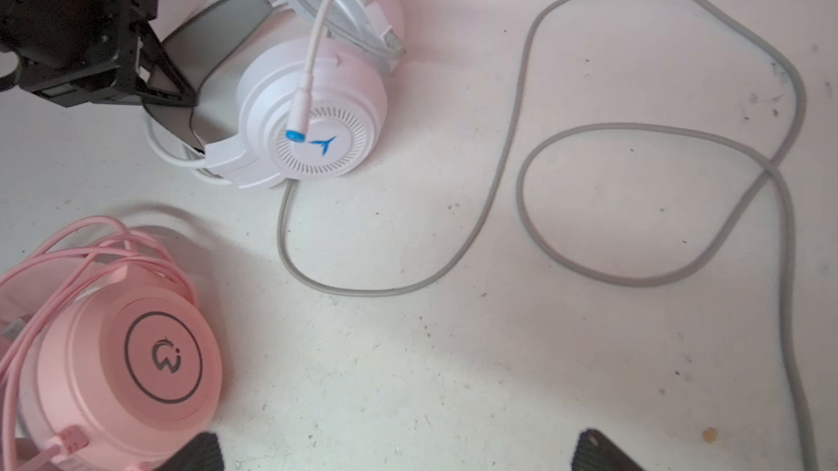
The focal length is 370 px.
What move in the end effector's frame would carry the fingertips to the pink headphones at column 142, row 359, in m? 0.136 left, 0.056 down, 0.092 forward
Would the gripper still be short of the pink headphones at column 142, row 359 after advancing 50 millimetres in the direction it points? Yes.
